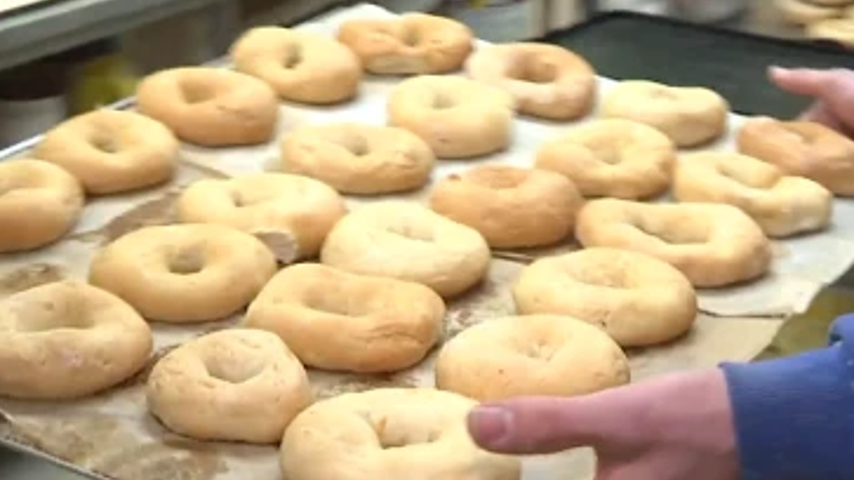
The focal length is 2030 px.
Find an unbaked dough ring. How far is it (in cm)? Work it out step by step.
Pixel: (396, 460)
Opposite edges: (283, 445), (521, 476)
Apparent size = √((521 - 283)² + (476 - 445)²) = 240 px
Real size ≈ 11.3 cm
Depth = focal length × real size / apparent size = 2030 × 11.3 / 240 = 95.6 cm
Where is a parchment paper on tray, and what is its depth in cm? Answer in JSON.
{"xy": [257, 469], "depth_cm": 98.6}
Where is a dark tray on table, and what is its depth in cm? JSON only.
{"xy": [746, 74], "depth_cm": 148.4}
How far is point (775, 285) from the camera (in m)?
1.156
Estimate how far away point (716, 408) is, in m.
0.843
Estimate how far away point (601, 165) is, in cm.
125.4
